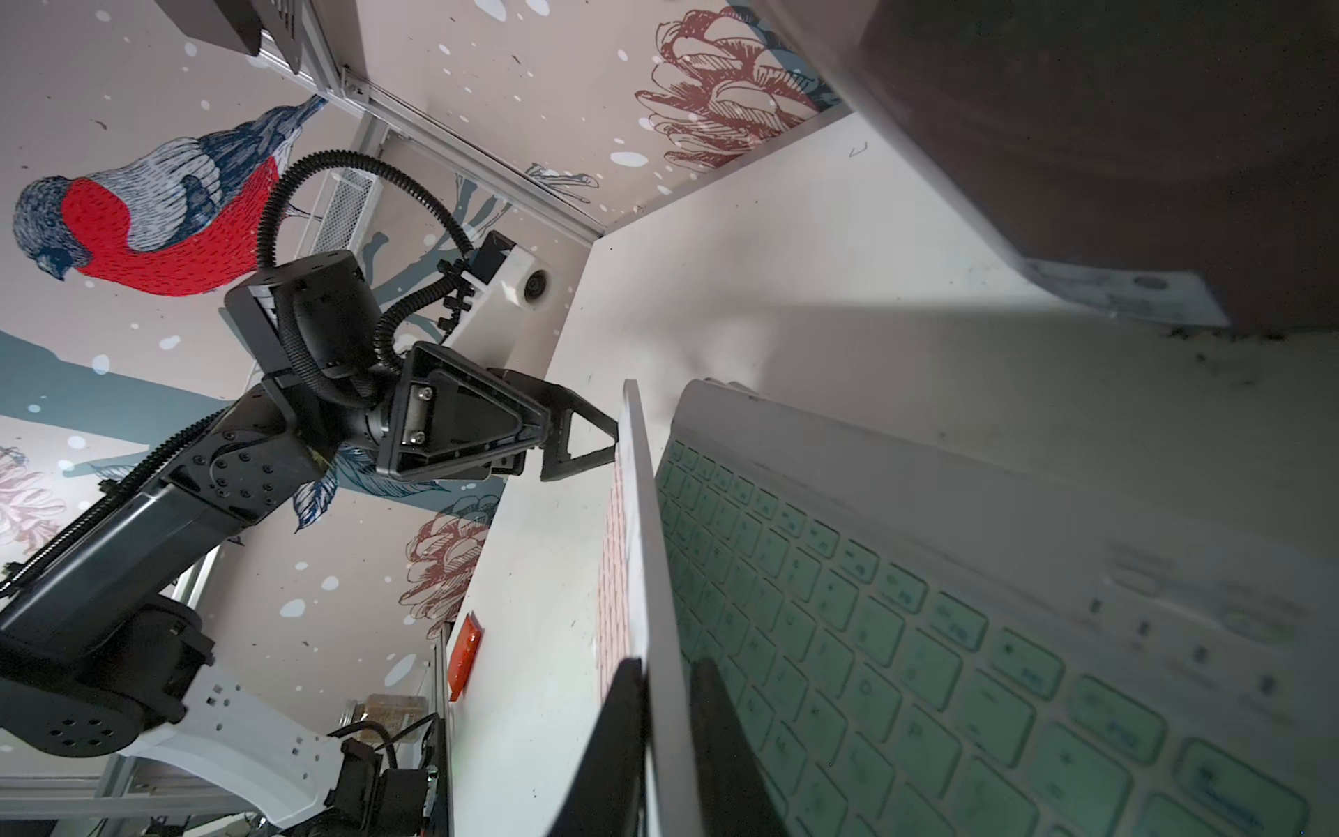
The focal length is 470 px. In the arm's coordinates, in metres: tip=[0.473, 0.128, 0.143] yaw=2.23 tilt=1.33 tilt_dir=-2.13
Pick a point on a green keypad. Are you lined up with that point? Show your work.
Green keypad: pixel (869, 653)
Where the gripper would land if lowered straight down: (881, 719)
Error right in the picture ~ 0.000 m
Error up in the picture ~ 0.015 m
Picture right, in the arm's axes = (cos(yaw), sin(yaw)) = (cos(2.23), sin(2.23)) = (-0.612, 0.790)
Picture up, in the arm's axes = (-sin(yaw), cos(yaw)) = (-0.790, -0.612)
Move = error right * picture right + error up * picture up = 0.000 * (-0.612, 0.790) + 0.015 * (-0.790, -0.612) = (-0.012, -0.009) m
Goal = tip + move = (0.473, 0.128) + (-0.012, -0.009) = (0.461, 0.119) m
Distance to move = sqrt((-0.012)**2 + (-0.009)**2) = 0.015 m
Lined up (within 0.02 m)? 0.015 < 0.02, so yes
